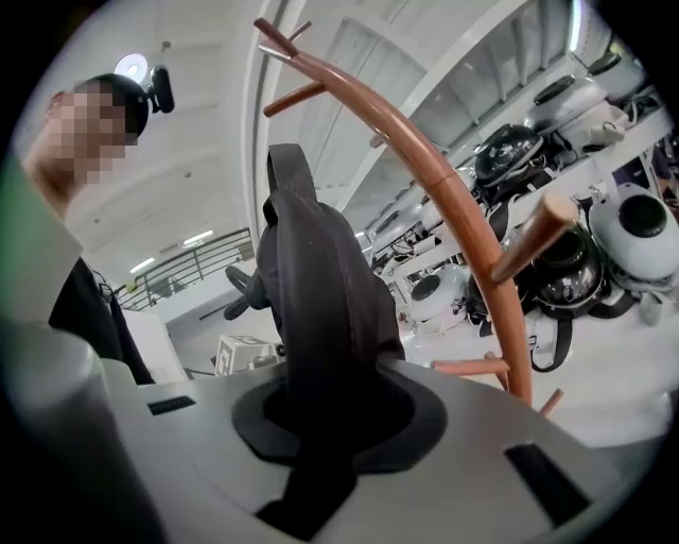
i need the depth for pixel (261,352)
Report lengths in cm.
Roughly 20.7cm.

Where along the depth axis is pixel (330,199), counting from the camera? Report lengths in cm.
It's about 247.7cm away.

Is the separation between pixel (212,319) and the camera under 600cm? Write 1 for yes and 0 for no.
1

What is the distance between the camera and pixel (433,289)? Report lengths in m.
Roughly 0.748m.

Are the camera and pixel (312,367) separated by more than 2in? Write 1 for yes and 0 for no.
1

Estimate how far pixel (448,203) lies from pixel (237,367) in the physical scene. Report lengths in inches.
Approximately 10.9in.

